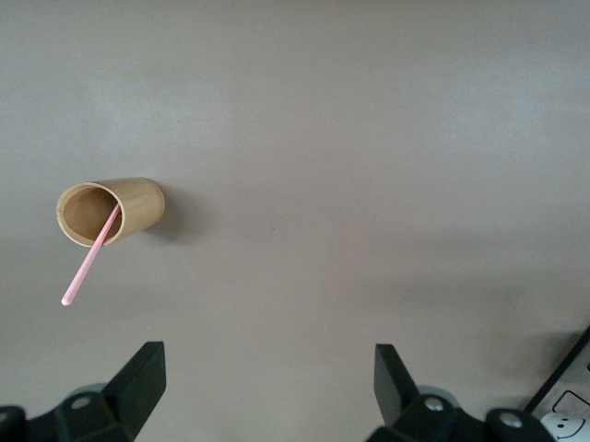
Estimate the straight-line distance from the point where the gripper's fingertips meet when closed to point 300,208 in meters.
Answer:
0.39

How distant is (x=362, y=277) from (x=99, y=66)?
499 mm

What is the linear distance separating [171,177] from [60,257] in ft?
0.75

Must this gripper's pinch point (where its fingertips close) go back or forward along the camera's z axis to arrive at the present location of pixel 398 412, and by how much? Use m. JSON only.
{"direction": "back", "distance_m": 0.049}

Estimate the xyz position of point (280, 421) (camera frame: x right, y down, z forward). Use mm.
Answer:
(-29, 345, 613)

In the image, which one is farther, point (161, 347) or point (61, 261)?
point (61, 261)

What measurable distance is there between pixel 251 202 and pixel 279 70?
7.63 inches

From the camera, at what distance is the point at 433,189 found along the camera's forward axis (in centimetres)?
53.0

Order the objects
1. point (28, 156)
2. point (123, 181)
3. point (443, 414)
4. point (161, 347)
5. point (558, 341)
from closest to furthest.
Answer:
point (443, 414) < point (161, 347) < point (123, 181) < point (28, 156) < point (558, 341)

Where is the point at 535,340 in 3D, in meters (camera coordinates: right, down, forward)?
(0.386, 0.192, 0.573)

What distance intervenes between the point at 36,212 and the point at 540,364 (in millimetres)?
846

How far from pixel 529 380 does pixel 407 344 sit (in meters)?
0.21

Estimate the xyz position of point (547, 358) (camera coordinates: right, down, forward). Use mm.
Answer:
(409, 224, 579)

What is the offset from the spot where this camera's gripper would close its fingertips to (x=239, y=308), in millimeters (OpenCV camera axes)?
(-83, 78, 411)

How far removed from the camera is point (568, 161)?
20.40 inches

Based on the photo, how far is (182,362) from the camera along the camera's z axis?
59.6cm

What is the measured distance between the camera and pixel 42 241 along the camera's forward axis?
561mm

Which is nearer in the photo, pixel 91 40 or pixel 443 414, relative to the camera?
pixel 443 414

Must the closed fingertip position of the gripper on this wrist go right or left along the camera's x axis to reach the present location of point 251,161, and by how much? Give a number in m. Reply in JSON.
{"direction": "left", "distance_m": 0.058}

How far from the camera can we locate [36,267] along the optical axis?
570mm

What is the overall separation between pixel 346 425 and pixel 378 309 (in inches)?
8.70

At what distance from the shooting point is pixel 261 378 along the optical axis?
0.60 m

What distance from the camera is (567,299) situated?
0.56 meters

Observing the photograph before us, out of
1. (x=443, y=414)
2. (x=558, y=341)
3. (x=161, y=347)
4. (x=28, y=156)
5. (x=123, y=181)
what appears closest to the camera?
(x=443, y=414)

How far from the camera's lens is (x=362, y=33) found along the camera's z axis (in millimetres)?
492

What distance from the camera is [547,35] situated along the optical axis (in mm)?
487

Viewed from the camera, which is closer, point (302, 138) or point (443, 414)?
point (443, 414)
